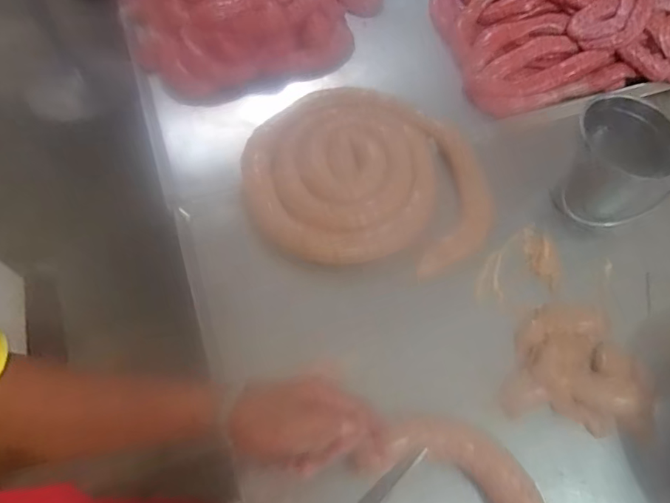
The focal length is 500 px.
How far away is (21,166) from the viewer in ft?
5.363

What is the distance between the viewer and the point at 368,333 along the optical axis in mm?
596

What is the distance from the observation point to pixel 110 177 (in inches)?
67.22

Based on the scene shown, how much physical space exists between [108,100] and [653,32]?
1.638 meters

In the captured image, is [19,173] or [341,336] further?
[19,173]

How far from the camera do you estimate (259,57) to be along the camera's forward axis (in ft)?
2.541

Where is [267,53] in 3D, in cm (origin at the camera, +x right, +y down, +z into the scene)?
(-10.5, -31.3, 77.5)

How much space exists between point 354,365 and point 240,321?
143 millimetres

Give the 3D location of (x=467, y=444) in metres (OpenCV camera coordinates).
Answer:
(0.132, 0.189, 0.493)

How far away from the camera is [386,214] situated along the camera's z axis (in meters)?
0.623

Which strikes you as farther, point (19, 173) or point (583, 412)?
point (19, 173)

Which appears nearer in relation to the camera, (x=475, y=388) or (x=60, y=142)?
(x=475, y=388)

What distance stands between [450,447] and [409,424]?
45mm

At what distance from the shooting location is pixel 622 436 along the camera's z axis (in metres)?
0.529

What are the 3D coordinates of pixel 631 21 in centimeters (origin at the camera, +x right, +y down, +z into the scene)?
(47.4, -36.7, 72.5)

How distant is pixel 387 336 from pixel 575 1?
2.106 feet

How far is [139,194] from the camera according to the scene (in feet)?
5.608

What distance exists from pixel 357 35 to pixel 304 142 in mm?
286

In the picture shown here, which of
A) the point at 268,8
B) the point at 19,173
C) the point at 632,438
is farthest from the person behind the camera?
the point at 19,173

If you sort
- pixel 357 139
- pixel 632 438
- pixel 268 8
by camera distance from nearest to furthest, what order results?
pixel 632 438 → pixel 357 139 → pixel 268 8

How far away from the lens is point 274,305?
608 mm

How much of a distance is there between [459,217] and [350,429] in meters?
0.318

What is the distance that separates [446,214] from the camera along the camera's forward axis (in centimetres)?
62.7
